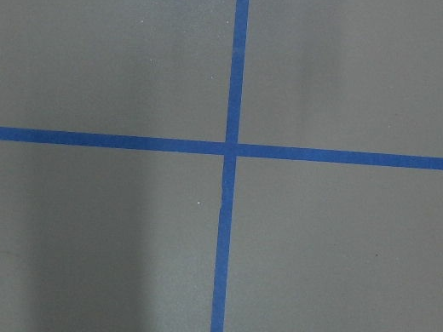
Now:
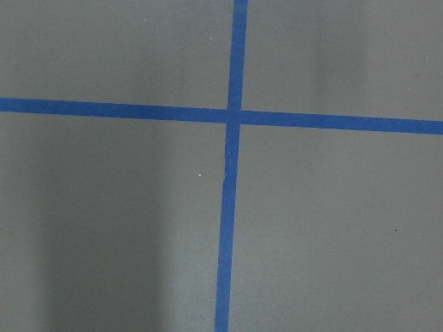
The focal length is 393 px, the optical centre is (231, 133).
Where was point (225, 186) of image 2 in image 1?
[221, 213]
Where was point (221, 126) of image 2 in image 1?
[219, 157]
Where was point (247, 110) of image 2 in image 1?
[243, 143]
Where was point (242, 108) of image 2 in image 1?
[238, 141]
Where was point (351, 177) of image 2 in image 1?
[337, 206]
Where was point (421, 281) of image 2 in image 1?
[399, 302]
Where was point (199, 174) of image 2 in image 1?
[198, 202]
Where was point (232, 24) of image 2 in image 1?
[230, 65]
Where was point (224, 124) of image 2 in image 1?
[222, 156]
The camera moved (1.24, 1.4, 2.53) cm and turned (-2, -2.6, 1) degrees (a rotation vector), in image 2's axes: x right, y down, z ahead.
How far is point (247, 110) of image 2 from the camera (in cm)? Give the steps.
In image 1: (243, 143)
Lens distortion: small
Corrected for the turn = (243, 143) rotated by (2, 2.6, -1) degrees = (261, 129)
Parallax in y = 129 - 110 = 19 px
Pixels from centre = 129 - 133 = -4 px
Depth = (focal length * move down - pixels from centre * move ahead) / parallax = (393 * 1.4 - (-4) * 2.53) / 19 = (550.2 - (-10.12)) / 19 = 560.32 / 19 = 29.5 cm
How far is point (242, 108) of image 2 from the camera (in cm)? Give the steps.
In image 1: (238, 141)
Lens distortion: small
Corrected for the turn = (238, 141) rotated by (2, 2.6, -1) degrees = (256, 127)
Parallax in y = 127 - 108 = 19 px
Pixels from centre = 127 - 133 = -6 px
Depth = (focal length * move down - pixels from centre * move ahead) / parallax = (393 * 1.4 - (-6) * 2.53) / 19 = (550.2 - (-15.18)) / 19 = 565.38 / 19 = 29.8 cm
